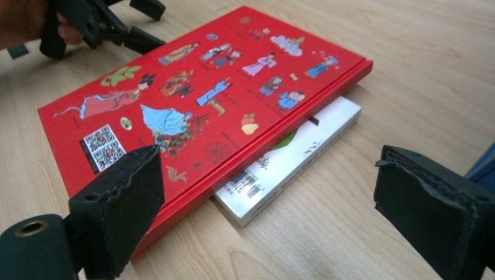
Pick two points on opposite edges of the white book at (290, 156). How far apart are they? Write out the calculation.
True size ≈ 2.5 cm
Edges: (280, 144), (302, 171)
Apparent size = √((302 - 280)² + (171 - 144)²) = 35 px
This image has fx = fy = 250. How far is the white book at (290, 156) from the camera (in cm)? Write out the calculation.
Depth = focal length × true size / apparent size = 250 × 2.5 / 35 = 17.9 cm
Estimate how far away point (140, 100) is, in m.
0.211
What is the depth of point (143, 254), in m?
0.163
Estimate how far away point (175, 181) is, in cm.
16.0
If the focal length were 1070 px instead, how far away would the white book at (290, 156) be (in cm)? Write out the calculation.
Depth = focal length × true size / apparent size = 1070 × 2.5 / 35 = 76.4 cm
